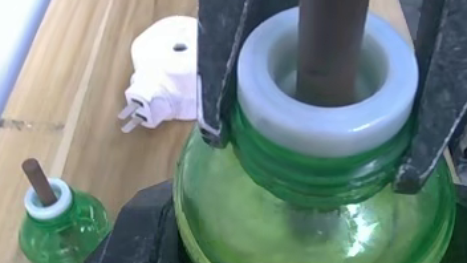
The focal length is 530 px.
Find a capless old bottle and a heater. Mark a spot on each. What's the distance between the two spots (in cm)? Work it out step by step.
Capless old bottle: at (61, 230), depth ≈ 24.5 cm
Heater: at (163, 85), depth ≈ 31.6 cm
Offset in the image plane ≈ 8.4 cm
Depth offset = 31.6 - 24.5 = 7.1 cm
Straight-line distance = √(offset in the image plane² + depth offset²) = √(8.4² + 7.1²) = 11.0 cm
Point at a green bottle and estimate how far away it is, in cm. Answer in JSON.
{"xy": [315, 247], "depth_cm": 6.8}
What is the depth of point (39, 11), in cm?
43.2
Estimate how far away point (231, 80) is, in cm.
7.5
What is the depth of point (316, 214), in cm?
6.8
